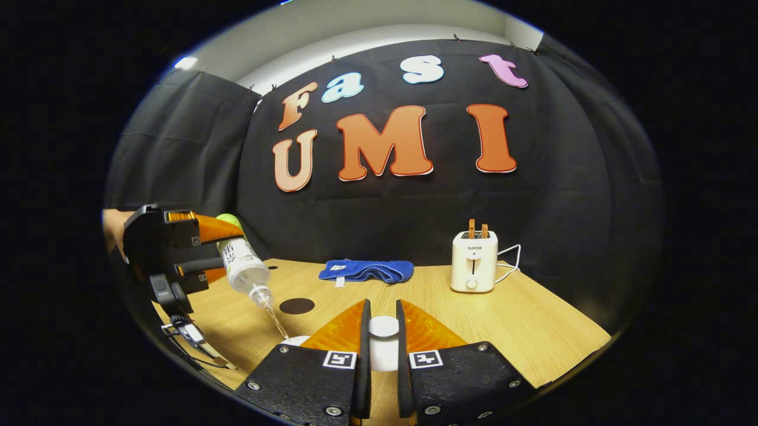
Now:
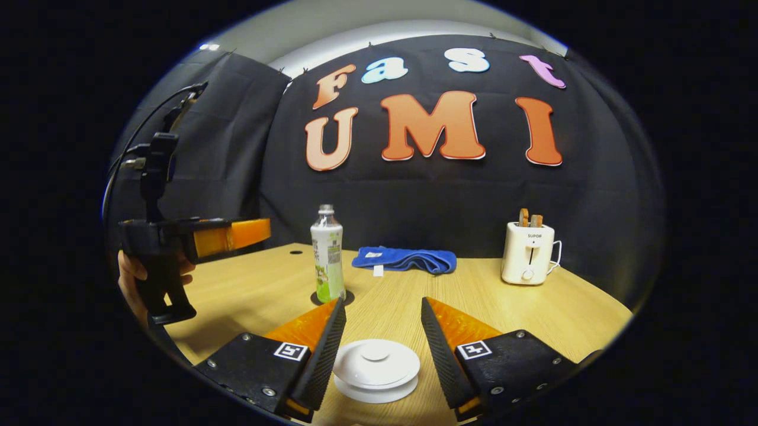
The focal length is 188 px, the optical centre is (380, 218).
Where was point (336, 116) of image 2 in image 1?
[298, 138]
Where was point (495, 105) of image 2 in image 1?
[445, 115]
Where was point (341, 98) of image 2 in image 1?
[303, 119]
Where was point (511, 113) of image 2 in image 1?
[461, 123]
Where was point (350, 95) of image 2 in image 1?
[312, 115]
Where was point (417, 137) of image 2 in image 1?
[369, 157]
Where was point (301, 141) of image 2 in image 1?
[270, 162]
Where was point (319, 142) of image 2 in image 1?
[285, 165]
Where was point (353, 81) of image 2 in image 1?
[314, 101]
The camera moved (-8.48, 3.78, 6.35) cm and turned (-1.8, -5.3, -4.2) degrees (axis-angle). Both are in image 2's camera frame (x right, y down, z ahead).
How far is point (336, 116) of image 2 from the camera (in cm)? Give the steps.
Same point in image 1: (298, 138)
Lens distortion: too large to triangulate
Depth by eye ≈ 71.3 cm
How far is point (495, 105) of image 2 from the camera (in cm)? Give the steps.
Same point in image 1: (445, 115)
Lens distortion: too large to triangulate
Depth by eye ≈ 43.8 cm
